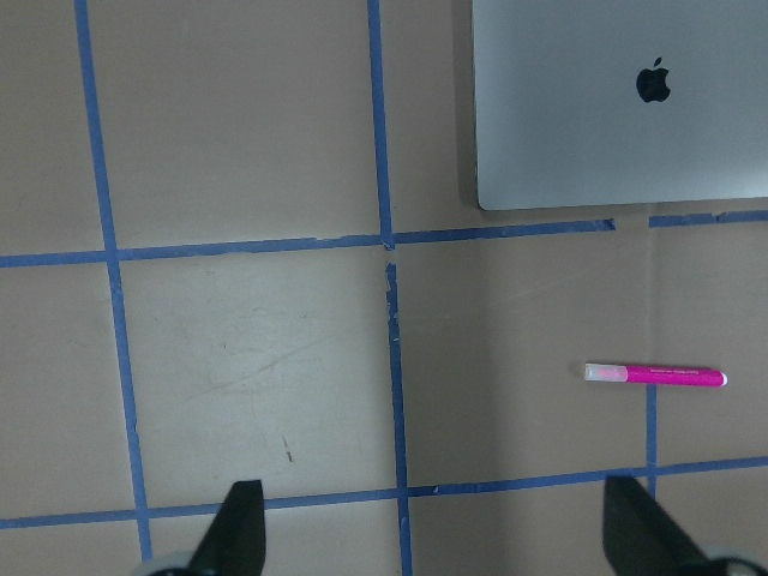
Input: how much to nudge the hand left or right for the pen
Reply in plain English.
Output: Around 0.236 m right.
Input: tcp to the pen along the approach axis, how far
Reply in plain English.
Output: It's 0.354 m.
